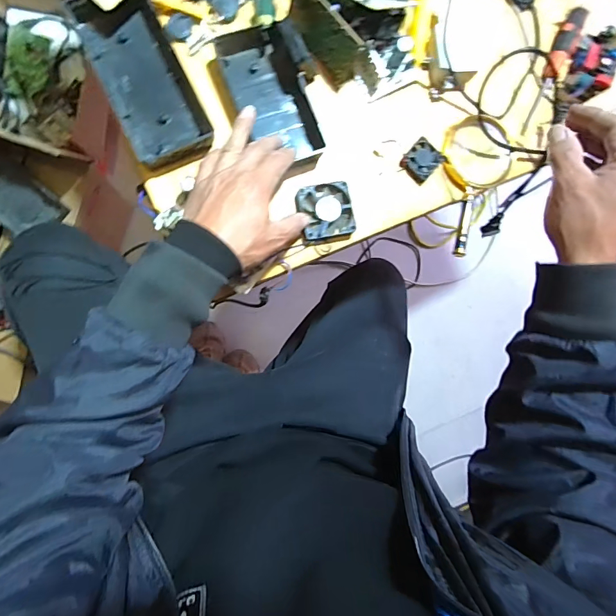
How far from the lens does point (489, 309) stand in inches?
40.48

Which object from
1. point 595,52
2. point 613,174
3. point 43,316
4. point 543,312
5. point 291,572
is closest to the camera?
point 291,572

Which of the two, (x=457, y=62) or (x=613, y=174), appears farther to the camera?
(x=457, y=62)

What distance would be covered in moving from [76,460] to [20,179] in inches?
23.28

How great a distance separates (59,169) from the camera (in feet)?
2.22

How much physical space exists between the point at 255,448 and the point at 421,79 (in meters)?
0.49

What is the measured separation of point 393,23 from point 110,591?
22.76 inches

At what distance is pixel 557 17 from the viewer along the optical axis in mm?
500

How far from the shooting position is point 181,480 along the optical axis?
43.0 cm

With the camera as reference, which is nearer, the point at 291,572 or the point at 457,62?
the point at 291,572

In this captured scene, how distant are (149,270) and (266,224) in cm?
11.0

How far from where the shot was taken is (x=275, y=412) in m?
0.52

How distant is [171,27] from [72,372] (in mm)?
379

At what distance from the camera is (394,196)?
1.550ft

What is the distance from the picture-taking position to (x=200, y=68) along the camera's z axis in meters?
0.41

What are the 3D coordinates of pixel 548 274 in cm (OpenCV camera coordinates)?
(23.1, -3.2, 38.2)

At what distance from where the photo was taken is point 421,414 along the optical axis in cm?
104.4

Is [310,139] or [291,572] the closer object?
[291,572]

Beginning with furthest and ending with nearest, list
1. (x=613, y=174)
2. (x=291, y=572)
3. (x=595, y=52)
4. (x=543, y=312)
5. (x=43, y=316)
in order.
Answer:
(x=595, y=52) → (x=43, y=316) → (x=543, y=312) → (x=613, y=174) → (x=291, y=572)

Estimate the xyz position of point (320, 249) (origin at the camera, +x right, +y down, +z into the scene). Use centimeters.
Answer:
(1.4, -6.6, 44.2)

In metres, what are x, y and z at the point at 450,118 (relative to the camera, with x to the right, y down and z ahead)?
(0.173, -0.232, 0.480)

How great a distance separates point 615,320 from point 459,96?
0.31 m

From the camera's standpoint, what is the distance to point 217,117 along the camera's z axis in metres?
0.41
